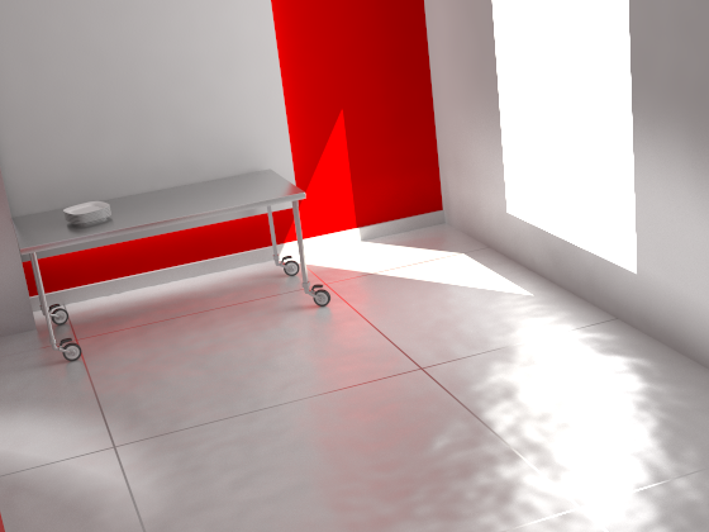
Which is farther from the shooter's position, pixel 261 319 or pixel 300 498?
pixel 261 319

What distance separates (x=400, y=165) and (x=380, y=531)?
382 cm

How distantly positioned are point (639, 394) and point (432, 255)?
2408 mm

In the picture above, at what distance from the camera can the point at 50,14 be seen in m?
6.28

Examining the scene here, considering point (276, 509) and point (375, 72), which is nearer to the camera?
point (276, 509)

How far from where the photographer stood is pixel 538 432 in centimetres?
471

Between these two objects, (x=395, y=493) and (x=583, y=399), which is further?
(x=583, y=399)

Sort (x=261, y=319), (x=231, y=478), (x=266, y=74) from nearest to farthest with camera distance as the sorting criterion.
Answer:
1. (x=231, y=478)
2. (x=261, y=319)
3. (x=266, y=74)

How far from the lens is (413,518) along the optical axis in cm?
417

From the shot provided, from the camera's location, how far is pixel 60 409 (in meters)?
5.50

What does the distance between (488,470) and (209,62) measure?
10.8 ft

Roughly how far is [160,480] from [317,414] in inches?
31.4

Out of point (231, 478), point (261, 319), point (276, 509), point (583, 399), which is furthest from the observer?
point (261, 319)

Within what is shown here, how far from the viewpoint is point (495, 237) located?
702 centimetres

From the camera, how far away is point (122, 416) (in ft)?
17.5

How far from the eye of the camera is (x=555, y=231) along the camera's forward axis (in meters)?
6.32

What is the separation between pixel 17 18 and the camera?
623cm

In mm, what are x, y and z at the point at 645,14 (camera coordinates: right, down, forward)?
(1295, -1119, 5000)

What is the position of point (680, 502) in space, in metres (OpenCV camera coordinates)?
(1.19, 0.86, 4.07)

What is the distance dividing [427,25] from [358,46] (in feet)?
1.59

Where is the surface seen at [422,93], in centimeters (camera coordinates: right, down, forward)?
(45, -115, 747)

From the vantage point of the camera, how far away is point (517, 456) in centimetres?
453

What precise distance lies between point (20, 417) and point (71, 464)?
26.5 inches
